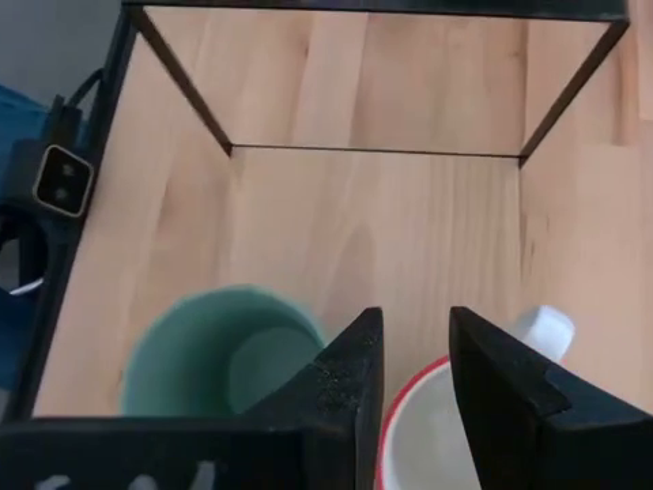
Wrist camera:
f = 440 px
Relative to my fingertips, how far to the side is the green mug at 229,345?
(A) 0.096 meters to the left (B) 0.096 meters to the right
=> (A)
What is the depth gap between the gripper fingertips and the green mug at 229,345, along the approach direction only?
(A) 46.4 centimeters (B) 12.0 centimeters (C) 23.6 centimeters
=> (B)
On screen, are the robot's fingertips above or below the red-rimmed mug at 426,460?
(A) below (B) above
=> (B)
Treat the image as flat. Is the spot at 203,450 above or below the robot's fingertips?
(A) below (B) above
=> (A)
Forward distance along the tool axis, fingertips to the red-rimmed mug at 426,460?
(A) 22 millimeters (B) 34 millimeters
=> (B)
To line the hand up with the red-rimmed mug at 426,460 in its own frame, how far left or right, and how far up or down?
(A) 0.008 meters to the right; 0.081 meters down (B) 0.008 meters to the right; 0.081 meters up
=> (A)
